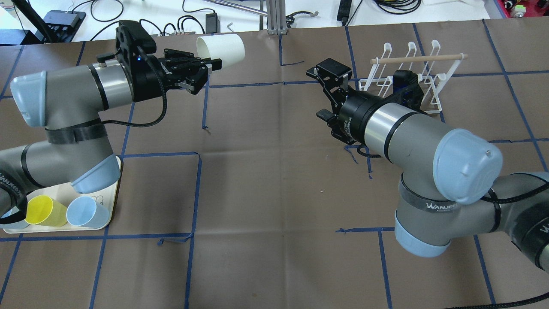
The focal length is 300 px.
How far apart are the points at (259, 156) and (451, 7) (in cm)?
99.9
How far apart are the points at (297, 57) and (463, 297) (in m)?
0.827
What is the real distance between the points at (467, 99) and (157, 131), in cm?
96.5
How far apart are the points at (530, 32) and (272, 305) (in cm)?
120.4
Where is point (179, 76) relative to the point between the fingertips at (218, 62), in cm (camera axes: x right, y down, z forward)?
-5.6, 4.8, -7.5
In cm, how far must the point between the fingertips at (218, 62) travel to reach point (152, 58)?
13.9
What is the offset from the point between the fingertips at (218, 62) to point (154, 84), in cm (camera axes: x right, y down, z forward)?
-9.1, 6.8, -10.0
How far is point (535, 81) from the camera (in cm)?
94.0
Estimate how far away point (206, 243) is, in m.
0.782
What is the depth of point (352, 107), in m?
0.447
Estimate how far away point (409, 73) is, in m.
0.453
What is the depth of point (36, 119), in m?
0.433
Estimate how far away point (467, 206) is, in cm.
39.1
